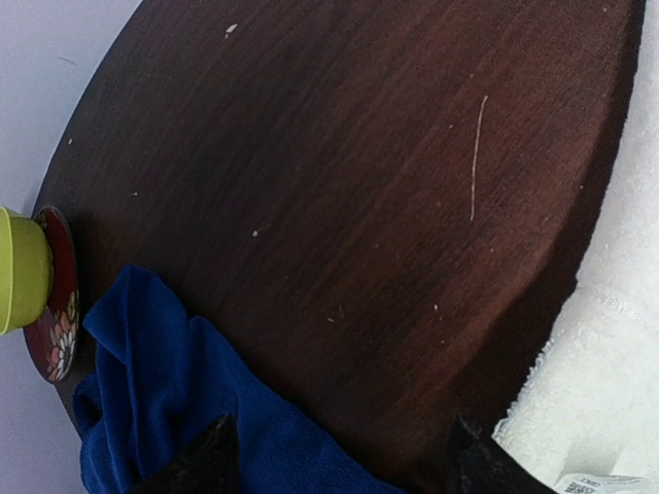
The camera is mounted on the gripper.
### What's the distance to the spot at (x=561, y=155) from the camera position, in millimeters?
Close to 115 mm.

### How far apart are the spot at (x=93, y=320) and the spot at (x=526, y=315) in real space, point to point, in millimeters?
Straight line: 210 mm.

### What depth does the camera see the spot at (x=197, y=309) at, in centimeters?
Somewhere near 17.7 cm.

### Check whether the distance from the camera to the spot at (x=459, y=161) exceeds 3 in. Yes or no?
Yes.

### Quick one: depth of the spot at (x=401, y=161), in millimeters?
That's 141 mm.

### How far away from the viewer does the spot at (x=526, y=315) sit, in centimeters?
Roughly 11.8 cm from the viewpoint.

